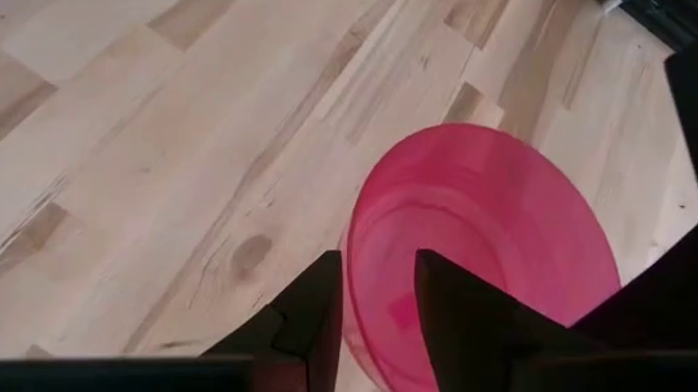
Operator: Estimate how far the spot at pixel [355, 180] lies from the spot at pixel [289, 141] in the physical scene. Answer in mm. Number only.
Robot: 54
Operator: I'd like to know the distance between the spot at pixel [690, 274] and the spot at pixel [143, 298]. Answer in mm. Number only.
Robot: 253
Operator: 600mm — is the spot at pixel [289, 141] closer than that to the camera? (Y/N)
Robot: Y
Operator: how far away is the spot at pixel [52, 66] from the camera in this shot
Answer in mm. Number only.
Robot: 257
